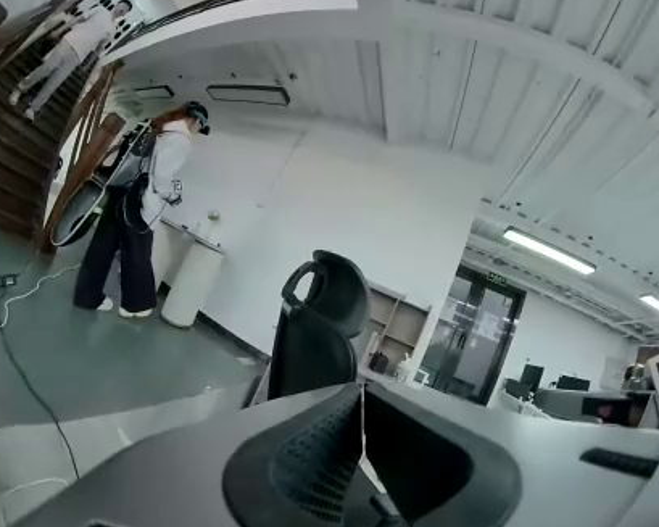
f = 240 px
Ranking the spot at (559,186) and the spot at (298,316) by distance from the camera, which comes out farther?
The spot at (559,186)
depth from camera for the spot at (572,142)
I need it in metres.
1.26 metres
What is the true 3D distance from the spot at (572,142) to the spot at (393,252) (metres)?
1.79 metres
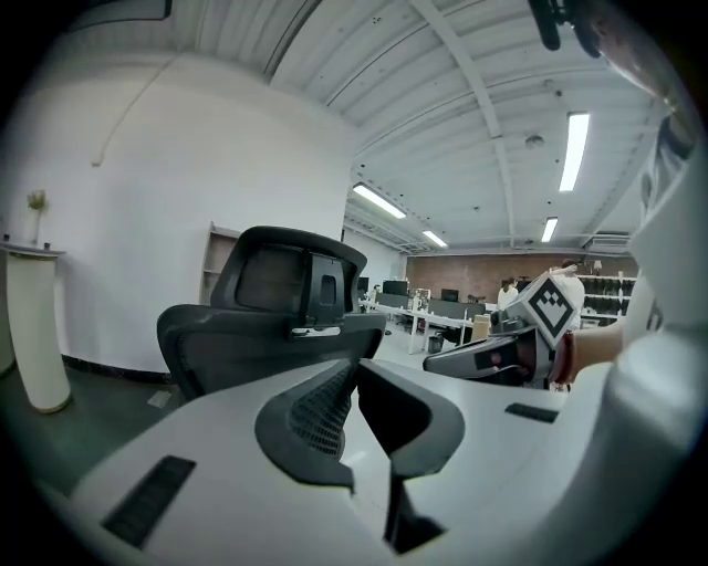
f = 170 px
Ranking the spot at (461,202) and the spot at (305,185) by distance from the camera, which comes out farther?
The spot at (461,202)
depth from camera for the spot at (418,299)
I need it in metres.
3.00 metres
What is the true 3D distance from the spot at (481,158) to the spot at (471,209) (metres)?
1.48 metres
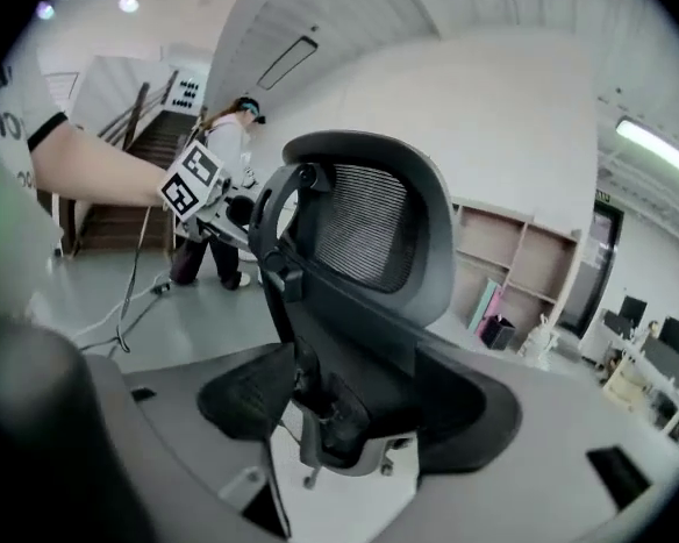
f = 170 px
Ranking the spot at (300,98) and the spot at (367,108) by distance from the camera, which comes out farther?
The spot at (300,98)
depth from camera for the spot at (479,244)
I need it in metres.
0.74 metres
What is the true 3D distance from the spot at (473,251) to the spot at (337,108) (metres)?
1.80 metres
